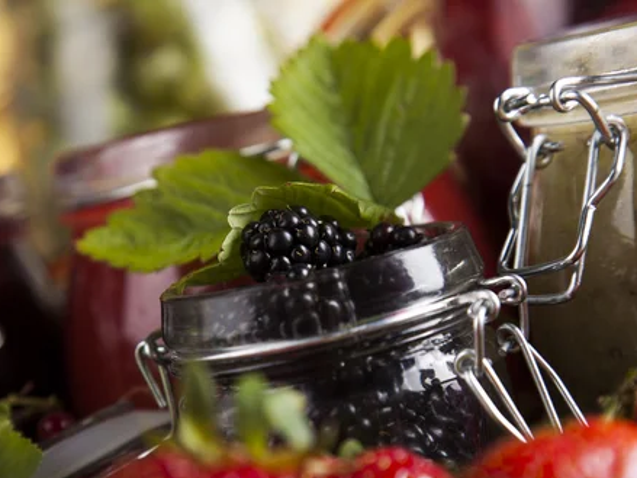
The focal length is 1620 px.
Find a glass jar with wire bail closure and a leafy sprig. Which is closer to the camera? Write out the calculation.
Glass jar with wire bail closure: pixel (363, 345), depth ≈ 28.9 cm
Leafy sprig: pixel (328, 128), depth ≈ 38.0 cm
Compare the depths: 28.9 < 38.0
Answer: glass jar with wire bail closure
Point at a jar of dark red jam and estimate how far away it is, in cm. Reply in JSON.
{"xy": [138, 295], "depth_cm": 43.3}
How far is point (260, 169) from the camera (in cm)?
38.0
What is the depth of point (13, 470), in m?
0.352
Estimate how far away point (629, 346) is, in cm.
34.1
